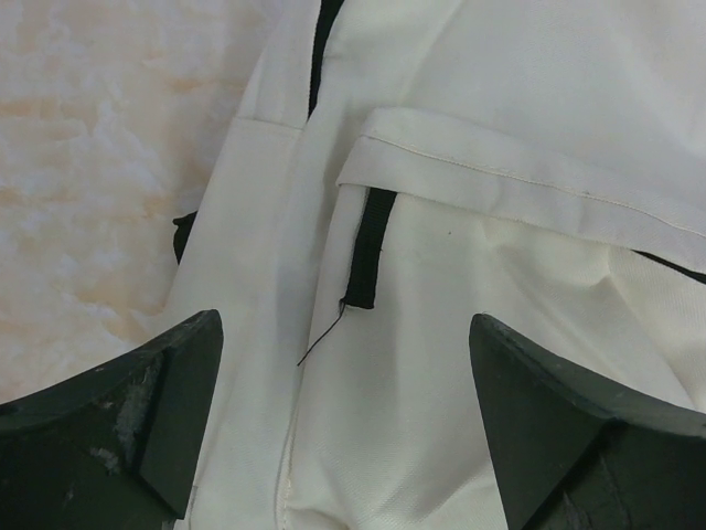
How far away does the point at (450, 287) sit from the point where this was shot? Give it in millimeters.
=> approximately 194 millimeters
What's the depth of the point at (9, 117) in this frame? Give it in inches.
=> approximately 10.5 inches
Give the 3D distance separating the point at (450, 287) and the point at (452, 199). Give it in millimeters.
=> approximately 36 millimeters
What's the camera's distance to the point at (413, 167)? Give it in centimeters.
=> approximately 18.5 centimeters
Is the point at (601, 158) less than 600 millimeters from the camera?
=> yes
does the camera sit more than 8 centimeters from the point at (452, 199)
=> yes
